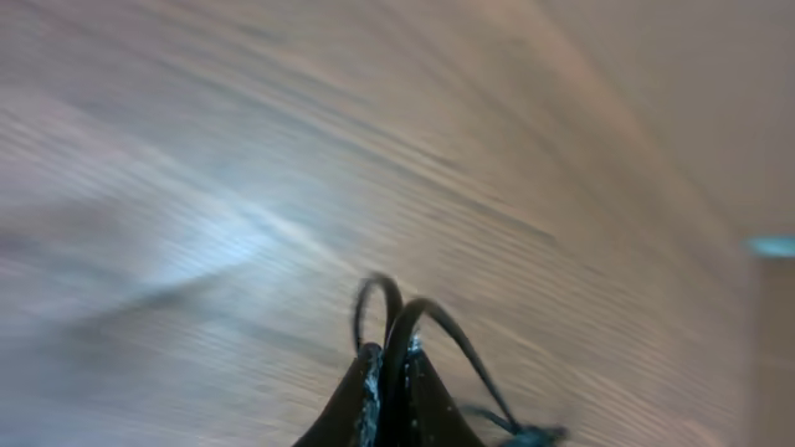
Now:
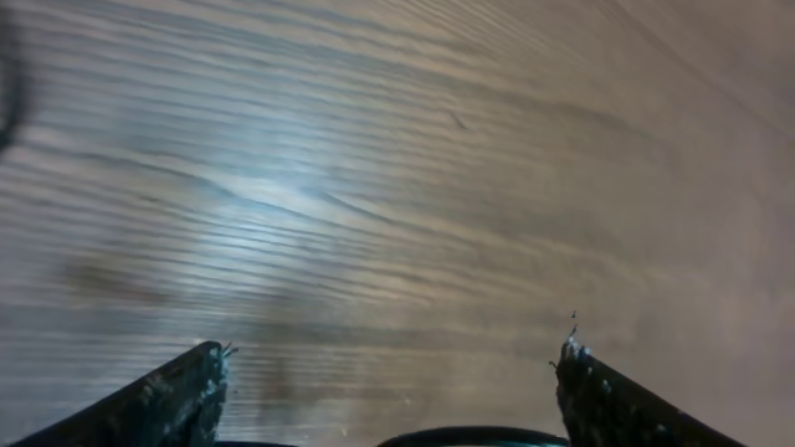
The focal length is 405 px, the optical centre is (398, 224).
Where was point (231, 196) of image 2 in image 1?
[272, 234]
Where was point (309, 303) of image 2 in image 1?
[304, 327]
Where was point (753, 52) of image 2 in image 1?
[668, 221]
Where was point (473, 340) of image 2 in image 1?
hidden
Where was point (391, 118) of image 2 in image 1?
[393, 207]
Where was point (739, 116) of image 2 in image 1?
[656, 266]
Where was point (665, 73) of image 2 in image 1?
[599, 221]
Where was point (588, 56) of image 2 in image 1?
[541, 196]
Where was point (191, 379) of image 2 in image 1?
on the gripper
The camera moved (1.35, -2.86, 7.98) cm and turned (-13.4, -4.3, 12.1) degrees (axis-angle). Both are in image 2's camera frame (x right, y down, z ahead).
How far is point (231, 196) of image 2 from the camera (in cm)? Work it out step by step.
Same point in image 1: (272, 234)
Lens distortion: small
With the camera's turn undone = (272, 234) rotated by (13.4, 4.3, -12.1) degrees = (298, 163)
Parallax in x = 298 - 231 = 67 px
Pixels from centre = 298 - 398 = -100 px
Depth = (focal length * move right - pixels from centre * move ahead) / parallax = (405 * 1.35 - (-100) * 7.98) / 67 = (546.75 - (-798)) / 67 = 1344.75 / 67 = 20.1 cm
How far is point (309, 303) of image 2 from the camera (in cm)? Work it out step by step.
Same point in image 1: (304, 327)
Lens distortion: small
With the camera's turn undone = (304, 327) rotated by (13.4, 4.3, -12.1) degrees = (351, 243)
Parallax in y = 243 - 303 = -60 px
Pixels from centre = 243 - 224 = 19 px
Depth = (focal length * move down - pixels from centre * move ahead) / parallax = (405 * (-2.86) - 19 * 7.98) / (-60) = (-1158.3 - 151.62) / (-60) = -1309.92 / (-60) = 21.8 cm
